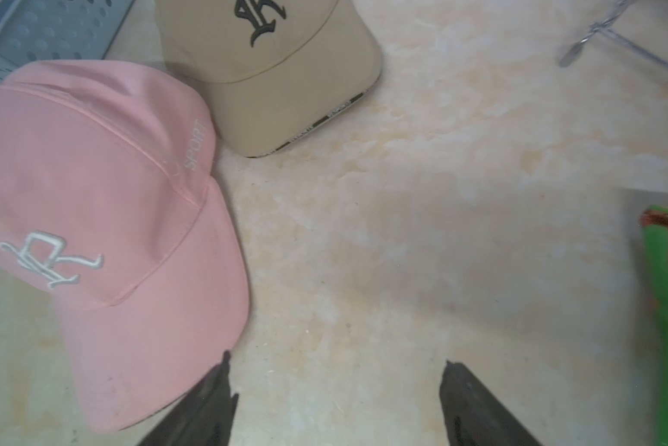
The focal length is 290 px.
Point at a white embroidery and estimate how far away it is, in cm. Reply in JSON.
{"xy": [27, 259], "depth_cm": 18.0}
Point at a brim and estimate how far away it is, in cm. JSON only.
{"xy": [145, 345], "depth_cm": 21.8}
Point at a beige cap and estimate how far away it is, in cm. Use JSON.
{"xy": [263, 29], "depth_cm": 23.3}
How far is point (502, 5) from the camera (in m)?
0.260
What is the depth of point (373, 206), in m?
0.230
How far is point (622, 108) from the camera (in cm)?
21.6
